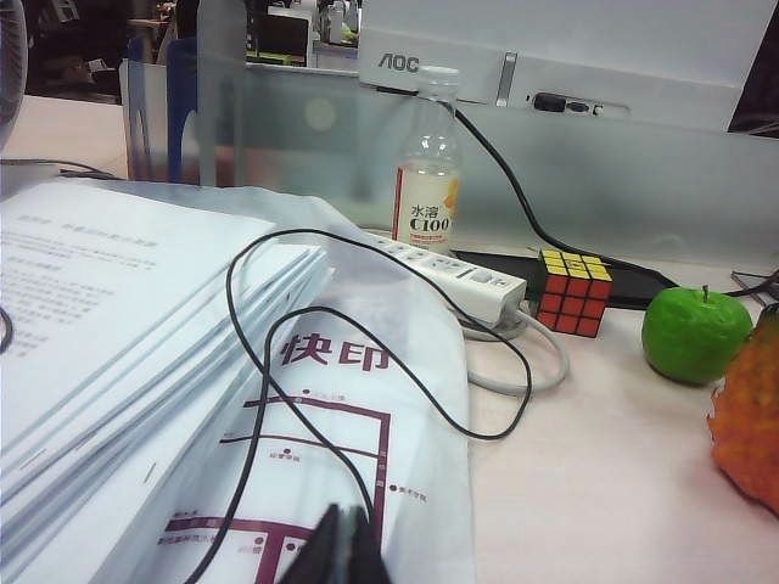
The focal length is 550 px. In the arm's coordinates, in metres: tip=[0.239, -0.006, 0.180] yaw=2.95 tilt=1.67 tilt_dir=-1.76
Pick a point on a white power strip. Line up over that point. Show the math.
White power strip: at (457, 276)
Spot straight below the gripper: below the picture
Gap right in the picture ≈ 0.066 m
Gap up in the picture ≈ 0.381 m
Picture right, in the arm's axes = (cos(yaw), sin(yaw)) = (cos(2.95), sin(2.95)) = (-0.982, 0.190)
Picture up, in the arm's axes = (-sin(yaw), cos(yaw)) = (-0.190, -0.982)
Move = gap right · picture right + gap up · picture up = 0.066 · (-0.982, 0.190) + 0.381 · (-0.190, -0.982) = (-0.137, -0.362) m
Target = tip + move = (0.239, -0.006) + (-0.137, -0.362) = (0.102, -0.368) m
Length of the move = √((-0.137)² + (-0.362)²) = 0.387 m
Lined up before the move (within 0.02 m)? 0.387 ≥ 0.02, so no
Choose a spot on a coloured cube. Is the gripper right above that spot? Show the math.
Coloured cube: at (572, 292)
Spot straight below the gripper: below the picture
Gap right in the picture ≈ 0.168 m
Gap up in the picture ≈ 0.379 m
Picture right, in the arm's axes = (cos(yaw), sin(yaw)) = (cos(2.95), sin(2.95)) = (-0.982, 0.190)
Picture up, in the arm's axes = (-sin(yaw), cos(yaw)) = (-0.190, -0.982)
Move = gap right · picture right + gap up · picture up = 0.168 · (-0.982, 0.190) + 0.379 · (-0.190, -0.982) = (-0.237, -0.340) m
Target = tip + move = (0.239, -0.006) + (-0.237, -0.340) = (0.002, -0.346) m
Length of the move = √((-0.237)² + (-0.340)²) = 0.414 m
Lined up (within 0.02 m)? 0.414 ≥ 0.02, so no
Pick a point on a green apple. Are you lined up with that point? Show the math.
Green apple: at (695, 335)
Spot straight below the gripper: below the picture
Gap right in the picture ≈ 0.243 m
Gap up in the picture ≈ 0.308 m
Picture right, in the arm's axes = (cos(yaw), sin(yaw)) = (cos(2.95), sin(2.95)) = (-0.982, 0.190)
Picture up, in the arm's axes = (-sin(yaw), cos(yaw)) = (-0.190, -0.982)
Move = gap right · picture right + gap up · picture up = 0.243 · (-0.982, 0.190) + 0.308 · (-0.190, -0.982) = (-0.297, -0.256) m
Target = tip + move = (0.239, -0.006) + (-0.297, -0.256) = (-0.058, -0.262) m
Length of the move = √((-0.297)² + (-0.256)²) = 0.392 m
Lined up (within 0.02 m)? 0.392 ≥ 0.02, so no
